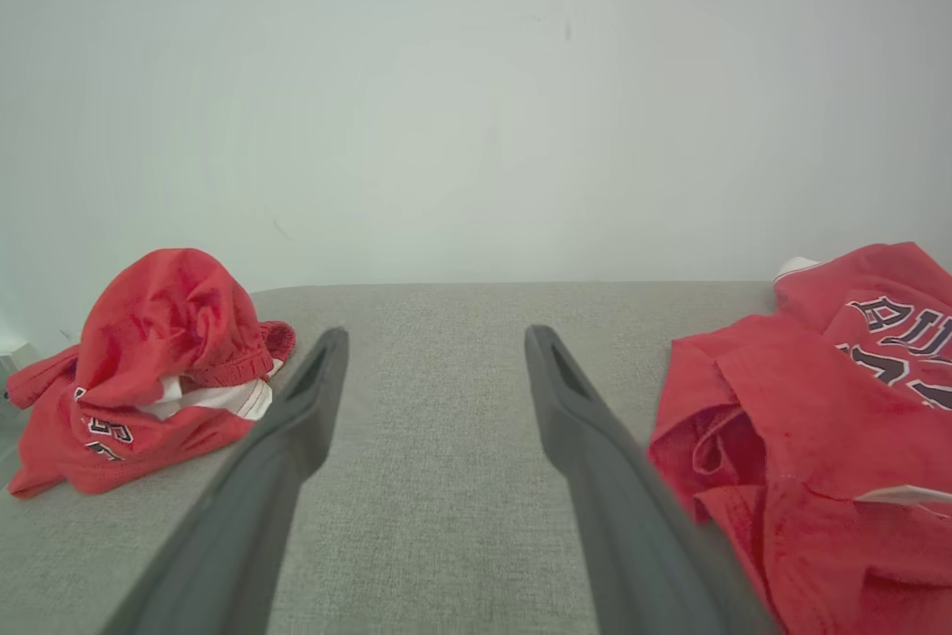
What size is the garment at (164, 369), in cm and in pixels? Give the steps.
True size ≈ 19.2 cm
Endpoints: (32, 496), (245, 293)
Size in pixels = √((245 − 32)² + (496 − 293)²) = 294 px
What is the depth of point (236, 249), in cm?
68.8
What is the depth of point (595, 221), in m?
0.60
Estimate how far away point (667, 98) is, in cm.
52.3
